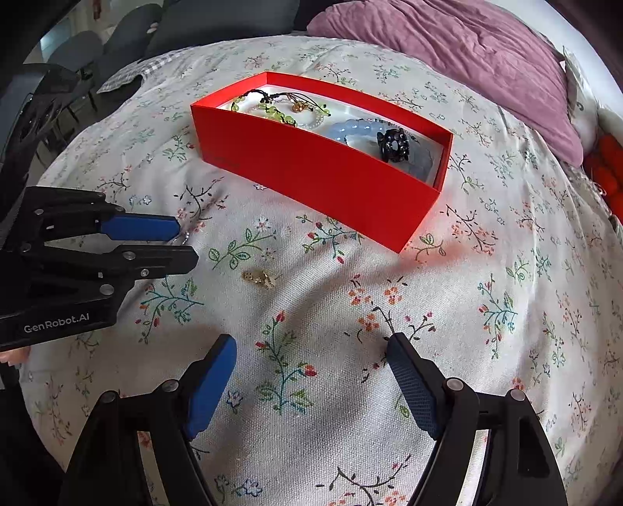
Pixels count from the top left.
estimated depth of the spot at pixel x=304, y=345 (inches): 4.6
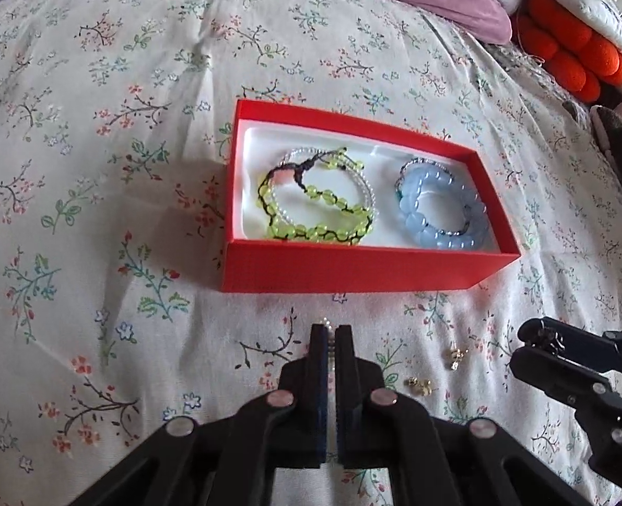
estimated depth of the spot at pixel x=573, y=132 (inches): 15.2
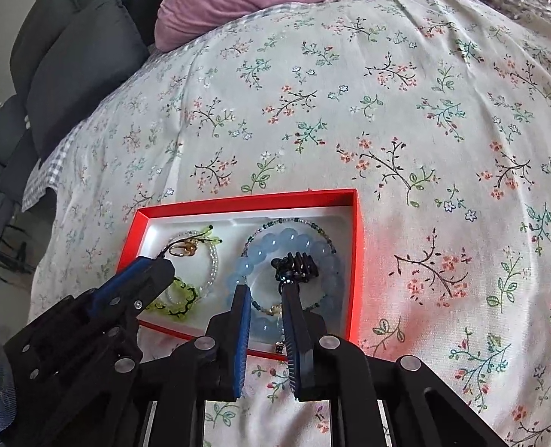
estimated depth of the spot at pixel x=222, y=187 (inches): 9.8
